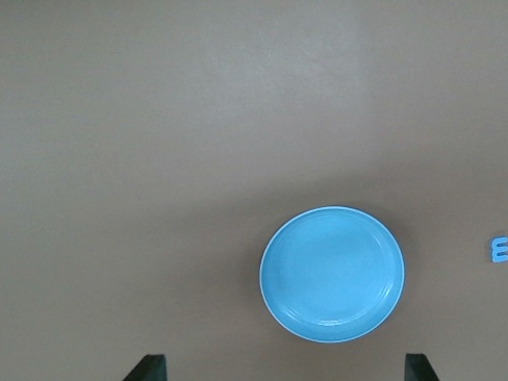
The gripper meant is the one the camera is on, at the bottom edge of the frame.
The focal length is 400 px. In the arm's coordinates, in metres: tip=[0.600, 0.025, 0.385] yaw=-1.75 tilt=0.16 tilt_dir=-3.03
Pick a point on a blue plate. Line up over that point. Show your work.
Blue plate: pixel (333, 262)
Where the gripper would land: (290, 187)
Offset right in the picture ~ 0.056 m
Offset up in the picture ~ -0.107 m
Picture right, in the arm's axes = (cos(yaw), sin(yaw)) = (cos(-1.75), sin(-1.75)) = (-0.178, -0.984)
Picture up, in the arm's axes = (-sin(yaw), cos(yaw)) = (0.984, -0.178)
Move = offset right * picture right + offset up * picture up = 0.056 * (-0.178, -0.984) + (-0.107) * (0.984, -0.178) = (-0.115, -0.036) m
New position = tip + move = (0.600, 0.025) + (-0.115, -0.036) = (0.485, -0.011) m
Distance to move = sqrt((-0.115)**2 + (-0.036)**2) = 0.121 m
Lined up before the move (within 0.02 m)? 0.121 >= 0.02, so no
